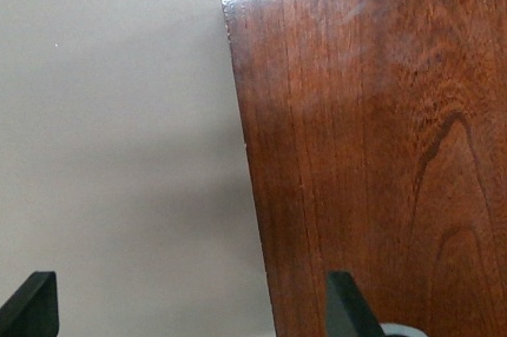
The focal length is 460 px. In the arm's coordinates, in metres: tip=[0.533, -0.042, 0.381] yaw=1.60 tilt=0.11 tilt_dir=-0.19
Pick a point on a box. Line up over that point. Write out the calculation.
Box: pixel (417, 140)
Where the gripper would land: (219, 101)
Offset right in the image ≈ 0.151 m
Offset up in the image ≈ 0.003 m
Image right, in the arm's axes = (cos(yaw), sin(yaw)) = (cos(1.60), sin(1.60)) = (-0.029, 1.000)
Image up, in the arm's axes = (-sin(yaw), cos(yaw)) = (-1.000, -0.029)
Move = offset right * image right + offset up * image up = 0.151 * (-0.029, 1.000) + 0.003 * (-1.000, -0.029) = (-0.007, 0.151) m
Target = tip + move = (0.533, -0.042) + (-0.007, 0.151) = (0.526, 0.109) m
Length of the move = sqrt((-0.007)^2 + 0.151^2) = 0.151 m
Already lined up (within 0.02 m)? 0.151 >= 0.02, so no
